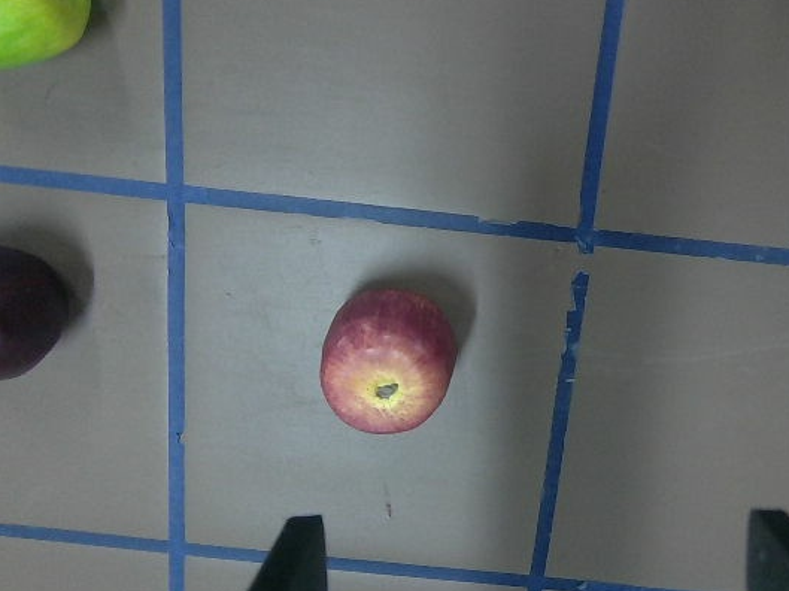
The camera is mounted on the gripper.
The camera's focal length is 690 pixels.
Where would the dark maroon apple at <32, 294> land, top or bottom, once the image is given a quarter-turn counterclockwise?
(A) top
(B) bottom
B
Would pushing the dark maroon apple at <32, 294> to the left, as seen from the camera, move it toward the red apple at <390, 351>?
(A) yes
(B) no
B
